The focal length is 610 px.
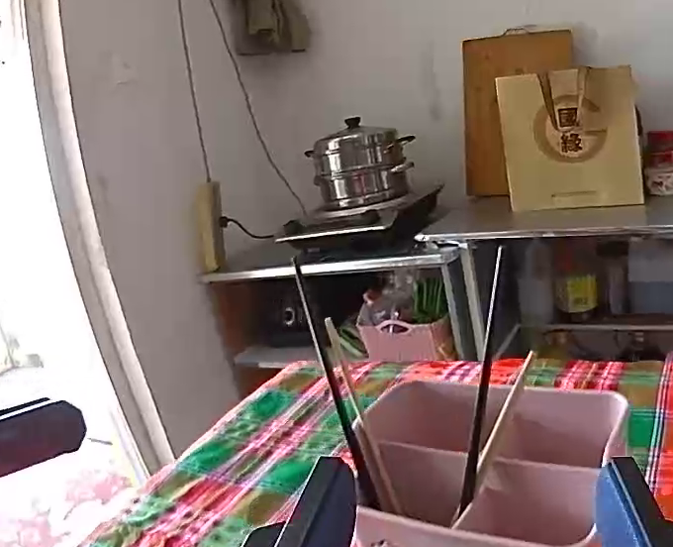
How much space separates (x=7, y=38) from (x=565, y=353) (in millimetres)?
1727

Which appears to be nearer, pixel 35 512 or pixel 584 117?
pixel 584 117

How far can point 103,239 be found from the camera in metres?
1.411

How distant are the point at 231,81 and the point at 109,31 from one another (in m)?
0.436

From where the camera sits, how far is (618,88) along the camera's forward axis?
1.179 metres

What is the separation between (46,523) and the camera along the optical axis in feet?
5.857

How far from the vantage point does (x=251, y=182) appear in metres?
1.796

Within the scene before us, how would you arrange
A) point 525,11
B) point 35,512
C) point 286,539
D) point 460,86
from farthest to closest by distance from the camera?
point 35,512 → point 460,86 → point 525,11 → point 286,539

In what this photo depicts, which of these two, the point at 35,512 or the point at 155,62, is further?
the point at 35,512

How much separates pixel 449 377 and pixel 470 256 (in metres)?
0.665

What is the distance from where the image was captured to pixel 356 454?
340 mm

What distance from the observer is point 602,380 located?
562mm

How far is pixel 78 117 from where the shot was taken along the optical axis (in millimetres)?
1345

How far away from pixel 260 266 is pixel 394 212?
39.1 centimetres

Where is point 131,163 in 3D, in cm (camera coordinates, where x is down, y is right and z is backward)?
(-27.8, -52.5, -146.3)

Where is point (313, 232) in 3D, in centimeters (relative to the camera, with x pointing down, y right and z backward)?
(-9.9, -5.7, -147.5)

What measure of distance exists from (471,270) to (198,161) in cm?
81.4

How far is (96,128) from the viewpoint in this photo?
138.7 cm

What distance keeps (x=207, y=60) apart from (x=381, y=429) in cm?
151.8

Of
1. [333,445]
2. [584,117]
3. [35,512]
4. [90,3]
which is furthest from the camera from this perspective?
[35,512]

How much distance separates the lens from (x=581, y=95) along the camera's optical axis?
122.0 centimetres

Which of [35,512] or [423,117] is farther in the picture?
[35,512]

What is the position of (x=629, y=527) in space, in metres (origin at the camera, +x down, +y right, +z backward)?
(0.042, 0.047, -0.086)
